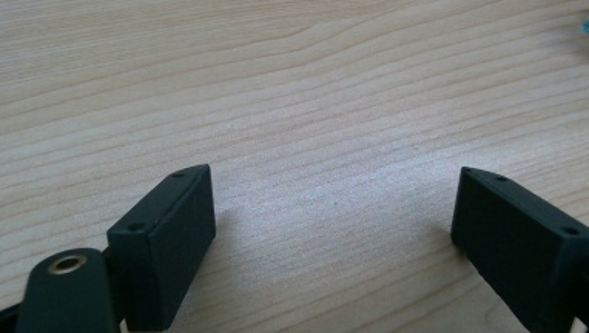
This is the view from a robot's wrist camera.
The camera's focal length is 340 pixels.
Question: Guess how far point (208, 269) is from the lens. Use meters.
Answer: roughly 0.100 meters

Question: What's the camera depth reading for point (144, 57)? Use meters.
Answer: roughly 0.142 meters

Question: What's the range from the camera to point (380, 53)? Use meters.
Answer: roughly 0.142 meters

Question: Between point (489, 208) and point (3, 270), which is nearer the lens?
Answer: point (489, 208)

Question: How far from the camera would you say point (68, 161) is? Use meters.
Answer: roughly 0.118 meters

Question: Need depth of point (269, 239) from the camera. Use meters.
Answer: roughly 0.103 meters

